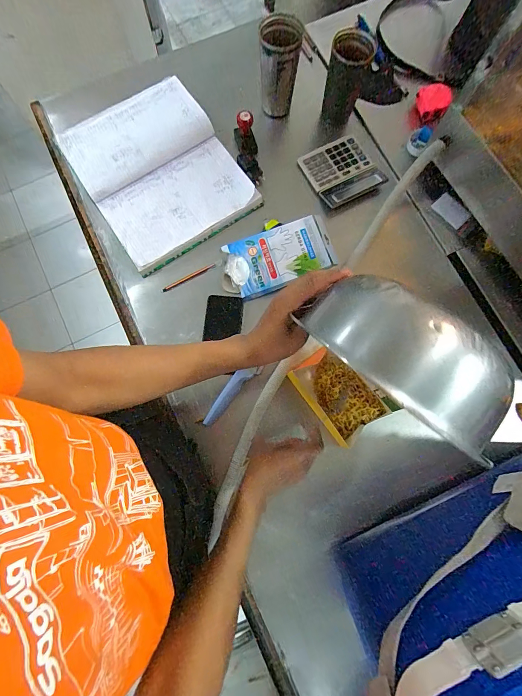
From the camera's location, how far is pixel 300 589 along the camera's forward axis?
58.9 centimetres

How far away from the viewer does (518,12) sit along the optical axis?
0.483m

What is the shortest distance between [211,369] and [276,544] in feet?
1.289

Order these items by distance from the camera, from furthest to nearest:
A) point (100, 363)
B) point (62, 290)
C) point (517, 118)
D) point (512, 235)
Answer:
1. point (62, 290)
2. point (512, 235)
3. point (517, 118)
4. point (100, 363)

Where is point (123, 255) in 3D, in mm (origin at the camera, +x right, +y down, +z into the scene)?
(-289, -196, 697)

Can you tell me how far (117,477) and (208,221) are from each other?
54.1 centimetres

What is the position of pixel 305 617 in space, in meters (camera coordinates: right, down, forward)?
(0.078, 0.474, 0.581)

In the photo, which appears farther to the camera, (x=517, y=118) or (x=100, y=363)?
(x=517, y=118)

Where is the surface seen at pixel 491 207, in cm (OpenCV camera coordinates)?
(47.9, -29.2, 68.8)

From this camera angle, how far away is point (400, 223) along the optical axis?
727mm

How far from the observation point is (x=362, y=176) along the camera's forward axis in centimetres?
73.8

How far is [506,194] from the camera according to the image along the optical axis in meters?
0.666

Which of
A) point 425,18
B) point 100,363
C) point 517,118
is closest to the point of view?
point 100,363

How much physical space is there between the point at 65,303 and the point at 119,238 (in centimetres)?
106.9

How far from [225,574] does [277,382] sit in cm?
33.1

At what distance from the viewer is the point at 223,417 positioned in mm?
646

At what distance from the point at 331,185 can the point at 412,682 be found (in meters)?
0.790

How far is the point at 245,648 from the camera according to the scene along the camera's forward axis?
712mm

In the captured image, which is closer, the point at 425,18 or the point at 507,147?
the point at 507,147

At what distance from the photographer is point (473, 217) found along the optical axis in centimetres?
71.0

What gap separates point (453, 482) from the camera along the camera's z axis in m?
0.592

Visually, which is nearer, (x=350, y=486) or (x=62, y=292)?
(x=350, y=486)

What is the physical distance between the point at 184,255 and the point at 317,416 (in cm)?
42.6
